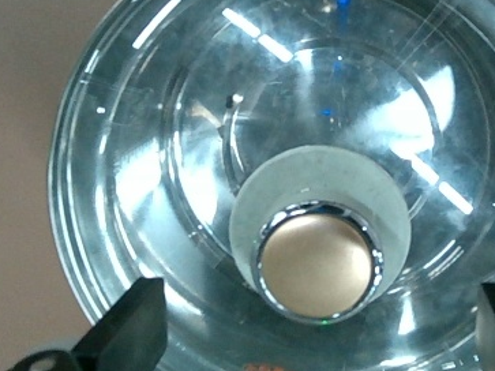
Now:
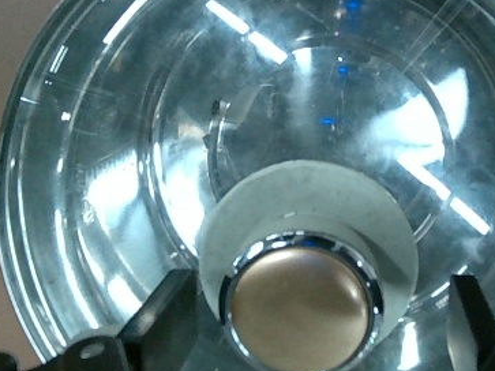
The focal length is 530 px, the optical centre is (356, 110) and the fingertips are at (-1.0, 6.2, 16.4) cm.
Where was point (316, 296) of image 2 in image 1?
[329, 253]
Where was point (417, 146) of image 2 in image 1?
[410, 137]
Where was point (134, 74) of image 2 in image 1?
[160, 73]
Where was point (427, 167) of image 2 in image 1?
[418, 155]
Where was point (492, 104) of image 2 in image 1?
[475, 98]
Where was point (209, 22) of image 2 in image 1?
[224, 27]
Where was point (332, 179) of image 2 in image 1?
[340, 160]
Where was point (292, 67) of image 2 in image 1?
[297, 66]
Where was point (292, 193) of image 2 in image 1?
[307, 172]
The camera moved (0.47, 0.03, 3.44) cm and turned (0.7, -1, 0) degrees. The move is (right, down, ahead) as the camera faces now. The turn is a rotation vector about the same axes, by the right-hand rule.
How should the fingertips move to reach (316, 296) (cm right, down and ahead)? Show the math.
In image 1: (329, 253)
Lens distortion: small
Without the rotation = (329, 253) rotated by (-0.7, 1, 0) degrees = (338, 260)
Shift in y = 260 − 296 = -36 px
Pixels from centre = 260 − 110 = 150 px
Depth = (focal length × move down − pixels from centre × move ahead) ÷ shift = (530 × 0.03 − 150 × 3.44) ÷ (-36) = (15.9 − 516) ÷ (-36) = -500.1 ÷ (-36) = 13.9 cm
Right of the camera = (x − centre x) × depth ÷ focal length = (316 − 356) × 13.9 ÷ 530 = -1.0 cm
Down from the camera = (y − centre y) × depth ÷ focal length = (296 − 110) × 13.9 ÷ 530 = 4.9 cm
From the fingertips = (right, down, depth) − fingertips = (-1.0, 4.9, 13.9) − (-1.0, 6.2, 16.4) = (0.0, -1.3, -2.5) cm
Between the fingers? maybe
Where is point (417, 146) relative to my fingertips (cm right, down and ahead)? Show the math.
In image 1: (410, 137)
Lens distortion: small
Without the rotation = (410, 137) rotated by (-0.7, 1, 0) degrees = (419, 144)
Shift in x = 419 − 417 = 2 px, too small to triangulate
Depth by eye ≈ 29.2 cm
Right of the camera = (x − centre x) × depth ÷ focal length = (417 − 356) × 29.2 ÷ 530 = 3.4 cm
Down from the camera = (y − centre y) × depth ÷ focal length = (146 − 110) × 29.2 ÷ 530 = 2.0 cm
From the fingertips = (right, down, depth) − fingertips = (3.4, 2.0, 29.2) − (-1.0, 6.2, 16.4) = (4.4, -4.2, 12.8) cm
Between the fingers? no
